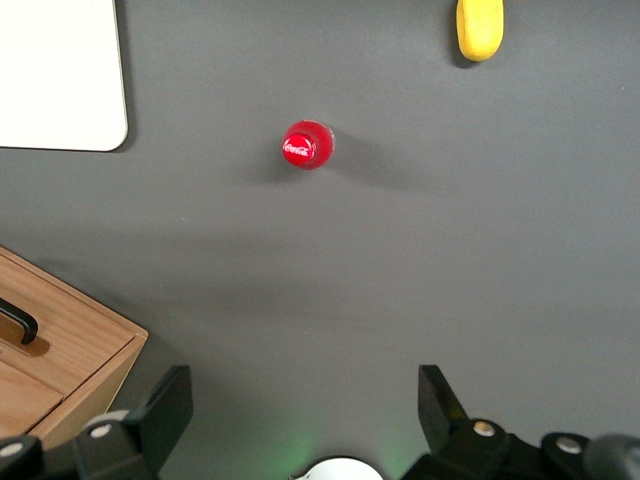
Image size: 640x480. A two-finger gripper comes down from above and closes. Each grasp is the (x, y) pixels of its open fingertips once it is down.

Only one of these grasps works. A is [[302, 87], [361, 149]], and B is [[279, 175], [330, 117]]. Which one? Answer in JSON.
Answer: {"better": "B", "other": "misses"}

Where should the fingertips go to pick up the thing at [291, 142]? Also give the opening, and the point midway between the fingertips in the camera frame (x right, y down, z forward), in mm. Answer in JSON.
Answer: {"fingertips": [[295, 118], [325, 174]], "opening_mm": 57, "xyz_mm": [-13, -86, 355]}

